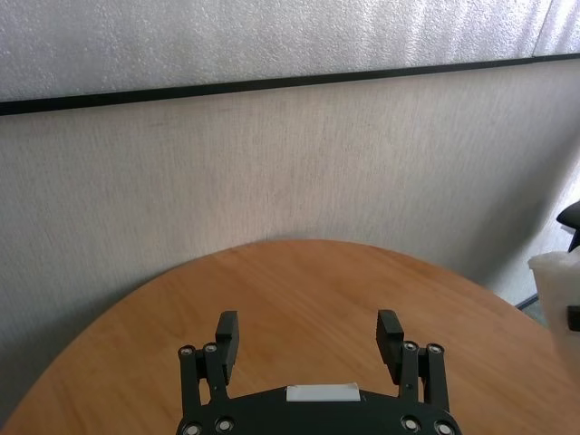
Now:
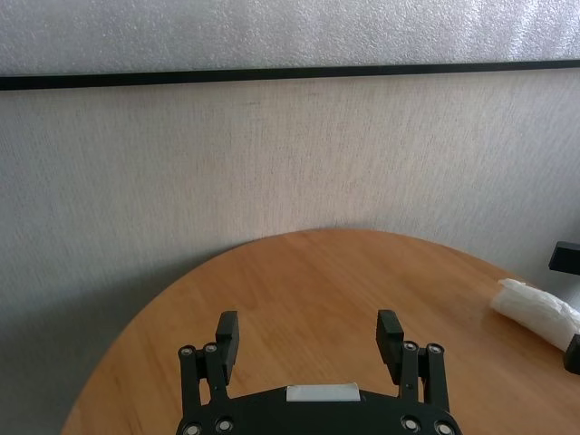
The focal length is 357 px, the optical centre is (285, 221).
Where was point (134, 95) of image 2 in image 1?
[21, 125]
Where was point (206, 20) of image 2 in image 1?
[91, 41]
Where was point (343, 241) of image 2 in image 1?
[275, 253]
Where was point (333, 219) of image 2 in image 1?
[263, 233]
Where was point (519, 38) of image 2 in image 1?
[413, 46]
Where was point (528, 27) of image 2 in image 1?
[419, 35]
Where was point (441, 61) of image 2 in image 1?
[344, 70]
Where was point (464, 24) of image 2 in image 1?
[360, 34]
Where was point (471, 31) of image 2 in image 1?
[368, 41]
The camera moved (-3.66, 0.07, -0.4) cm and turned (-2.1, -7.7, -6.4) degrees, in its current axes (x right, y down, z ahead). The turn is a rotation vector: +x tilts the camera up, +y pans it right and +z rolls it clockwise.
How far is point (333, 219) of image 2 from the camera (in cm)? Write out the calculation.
Match in image 1: (263, 233)
Lens distortion: small
With the camera's turn undone = (263, 233) rotated by (2.1, 7.7, 6.4) degrees = (310, 220)
Parallax in x = 310 - 333 = -23 px
Pixels from centre = 310 - 285 = 25 px
Depth = (focal length * move right - pixels from centre * move ahead) / parallax = (357 * (-3.66) - 25 * (-0.4)) / (-23) = (-1306.62 - (-10)) / (-23) = -1296.62 / (-23) = 56.4 cm
